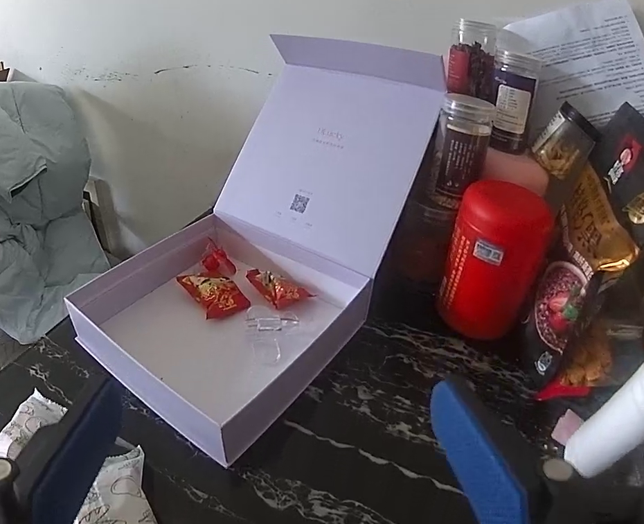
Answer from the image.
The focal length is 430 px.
Input: So how far away from us is the spot at pixel (446, 498) in this picture? (in centimeters) Format: JSON
Output: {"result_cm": 30}
Input: Of the spot at pixel (494, 116) and the spot at pixel (338, 29), which one is farther from the camera? Format: JSON
Output: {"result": "spot at pixel (338, 29)"}
Input: What's the depth of the spot at pixel (140, 514) in this frame? (in centimeters) Format: JSON
Output: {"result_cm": 22}
Input: How far does the spot at pixel (140, 514) sit from the spot at pixel (190, 250)? (in centimeters) Format: JSON
Output: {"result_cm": 34}
Input: What is the distance between the spot at pixel (494, 116) and the spot at pixel (338, 29), measured point to point? (in centimeters) Format: JSON
Output: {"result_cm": 27}
Input: How far from the camera would you say the spot at pixel (166, 414) is? (in centimeters) Format: JSON
Output: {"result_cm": 33}
Input: How far does the spot at pixel (327, 61) lie from the point of view of this shot? (in centimeters) Format: JSON
Output: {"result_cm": 49}
Input: How far is it from the spot at pixel (166, 414) over to the spot at pixel (327, 61)? (in centimeters) Format: JSON
Output: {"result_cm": 44}
